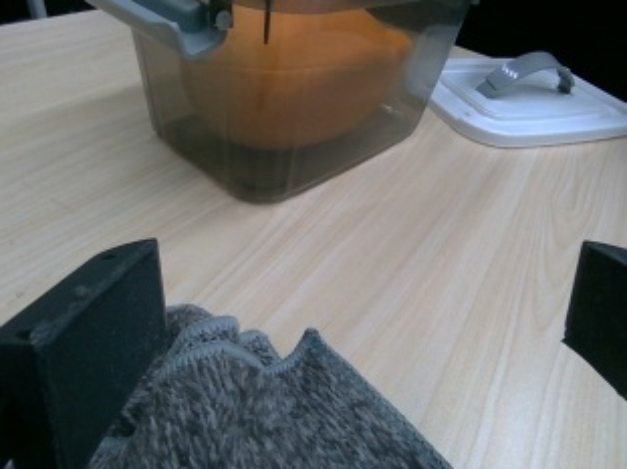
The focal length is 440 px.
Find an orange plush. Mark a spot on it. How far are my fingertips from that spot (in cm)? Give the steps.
Where the fingertips would meet: pixel (363, 256), depth ~ 11.4 cm
Orange plush: pixel (281, 93), depth ~ 22.7 cm
Forward = object depth - fingertip depth = 22.7 - 11.4 = 11.3 cm
Right of the fingertips ~ -3.3 cm
Down from the fingertips ~ -7.7 cm
Total distance = sqrt(forward**2 + right**2 + down**2) = sqrt(11.3**2 + (-3.3)**2 + (-7.7)**2) = 14.1 cm
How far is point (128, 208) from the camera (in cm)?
25.5
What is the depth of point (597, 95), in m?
0.483
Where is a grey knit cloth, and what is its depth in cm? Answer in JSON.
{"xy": [232, 407], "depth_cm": 13.3}
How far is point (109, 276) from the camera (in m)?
0.073
